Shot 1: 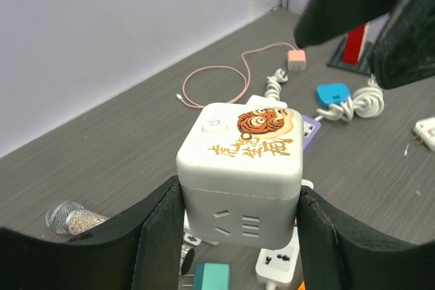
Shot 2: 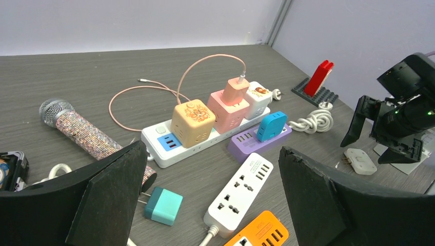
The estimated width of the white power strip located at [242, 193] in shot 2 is 5.0 cm.
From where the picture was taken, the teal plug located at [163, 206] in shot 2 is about 30.8 cm away.
